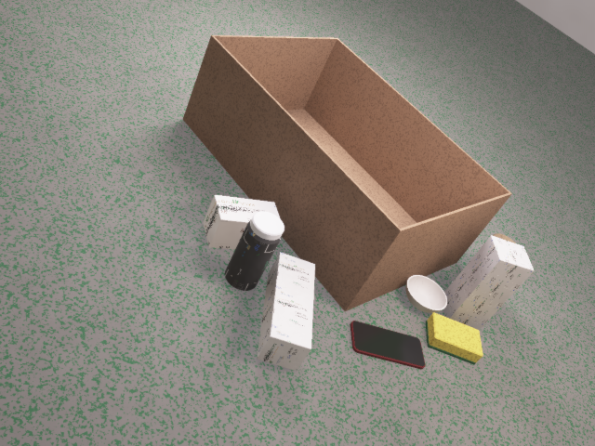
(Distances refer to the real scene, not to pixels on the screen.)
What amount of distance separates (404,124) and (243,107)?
16.47 inches

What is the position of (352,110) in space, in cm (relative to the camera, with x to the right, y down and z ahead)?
(14.1, -28.8, 157.4)

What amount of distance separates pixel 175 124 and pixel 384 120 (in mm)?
503

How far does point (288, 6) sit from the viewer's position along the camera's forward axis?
221.8 centimetres

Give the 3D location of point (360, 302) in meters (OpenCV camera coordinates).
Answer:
(0.121, 0.154, 1.192)

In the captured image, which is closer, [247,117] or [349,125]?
[247,117]

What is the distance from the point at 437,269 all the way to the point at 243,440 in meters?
0.66

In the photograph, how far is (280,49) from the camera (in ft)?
4.79

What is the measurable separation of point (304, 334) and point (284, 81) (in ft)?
2.54

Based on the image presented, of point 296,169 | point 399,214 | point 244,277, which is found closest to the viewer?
point 244,277

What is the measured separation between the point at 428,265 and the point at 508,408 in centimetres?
32.0

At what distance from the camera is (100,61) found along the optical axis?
1470 mm

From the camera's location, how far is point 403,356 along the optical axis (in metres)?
1.14

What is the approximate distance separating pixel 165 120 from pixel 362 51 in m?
1.02

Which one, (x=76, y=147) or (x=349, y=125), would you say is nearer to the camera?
(x=76, y=147)

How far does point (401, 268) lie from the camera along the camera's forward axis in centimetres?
119.8

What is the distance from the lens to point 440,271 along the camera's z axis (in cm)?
139.2

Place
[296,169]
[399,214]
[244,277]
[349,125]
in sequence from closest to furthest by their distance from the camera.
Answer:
[244,277] < [296,169] < [399,214] < [349,125]

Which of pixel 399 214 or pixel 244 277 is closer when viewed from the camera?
pixel 244 277

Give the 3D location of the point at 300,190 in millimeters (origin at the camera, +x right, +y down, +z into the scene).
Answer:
(6, -64, 1195)

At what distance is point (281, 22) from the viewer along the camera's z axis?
6.836 feet

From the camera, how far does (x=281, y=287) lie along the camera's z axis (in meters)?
1.06

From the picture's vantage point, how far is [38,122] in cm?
122.2
